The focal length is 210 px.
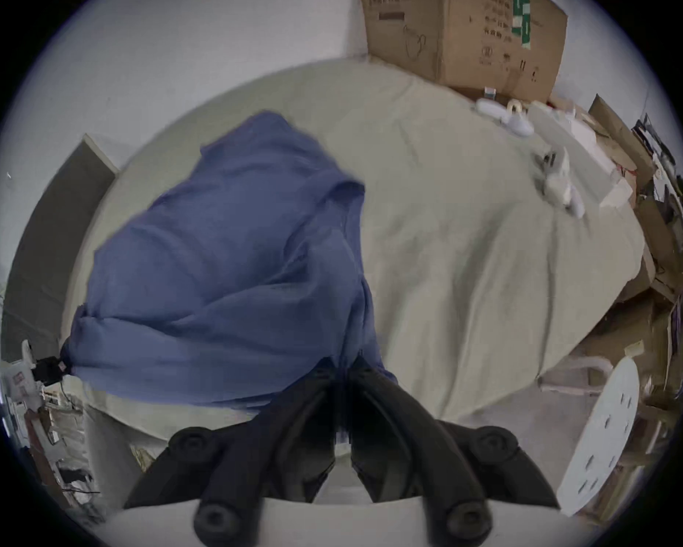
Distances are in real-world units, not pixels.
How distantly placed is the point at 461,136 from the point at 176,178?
50.8 cm

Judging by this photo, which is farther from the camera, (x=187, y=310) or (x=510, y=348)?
(x=187, y=310)

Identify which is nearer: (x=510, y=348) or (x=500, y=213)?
(x=510, y=348)

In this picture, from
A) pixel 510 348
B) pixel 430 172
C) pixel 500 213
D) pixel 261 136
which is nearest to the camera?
pixel 510 348

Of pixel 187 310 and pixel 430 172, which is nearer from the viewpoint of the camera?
pixel 187 310

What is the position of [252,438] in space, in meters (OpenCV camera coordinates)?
(-0.027, 0.050, 0.047)

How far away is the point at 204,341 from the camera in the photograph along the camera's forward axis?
0.545 feet

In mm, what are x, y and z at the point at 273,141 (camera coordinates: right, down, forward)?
(-102, -198, 262)

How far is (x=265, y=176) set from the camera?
0.774 ft

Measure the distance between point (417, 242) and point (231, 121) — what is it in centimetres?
48.7

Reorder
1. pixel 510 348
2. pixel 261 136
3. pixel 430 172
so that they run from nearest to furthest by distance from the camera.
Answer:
pixel 510 348 < pixel 430 172 < pixel 261 136

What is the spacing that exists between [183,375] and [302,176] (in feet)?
0.834

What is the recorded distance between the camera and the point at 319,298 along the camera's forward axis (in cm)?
17.0

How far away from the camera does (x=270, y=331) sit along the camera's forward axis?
0.166m

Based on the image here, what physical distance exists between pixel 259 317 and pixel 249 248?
0.245ft

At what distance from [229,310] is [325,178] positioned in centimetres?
17.2

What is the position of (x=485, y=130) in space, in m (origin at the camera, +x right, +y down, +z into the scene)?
(0.254, -0.252, 0.251)

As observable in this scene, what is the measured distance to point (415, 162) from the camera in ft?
0.723

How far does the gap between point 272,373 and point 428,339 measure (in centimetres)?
12.5

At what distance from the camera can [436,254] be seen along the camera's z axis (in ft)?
0.556

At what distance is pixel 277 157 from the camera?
244mm

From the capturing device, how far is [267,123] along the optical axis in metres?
0.292

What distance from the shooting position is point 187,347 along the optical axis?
0.538 ft
